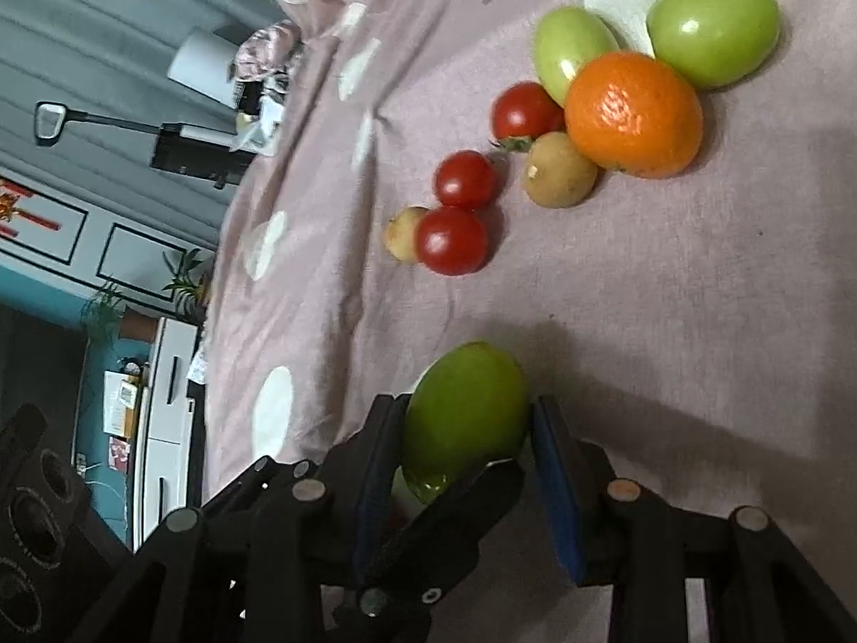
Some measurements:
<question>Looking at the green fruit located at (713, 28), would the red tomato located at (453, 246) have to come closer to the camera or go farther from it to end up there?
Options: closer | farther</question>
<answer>closer</answer>
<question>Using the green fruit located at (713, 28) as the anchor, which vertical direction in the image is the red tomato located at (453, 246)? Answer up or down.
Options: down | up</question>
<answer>down</answer>
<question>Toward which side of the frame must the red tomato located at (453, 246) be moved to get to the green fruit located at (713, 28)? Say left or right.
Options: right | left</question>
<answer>right</answer>
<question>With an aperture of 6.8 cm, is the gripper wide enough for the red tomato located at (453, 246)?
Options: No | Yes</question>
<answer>Yes</answer>
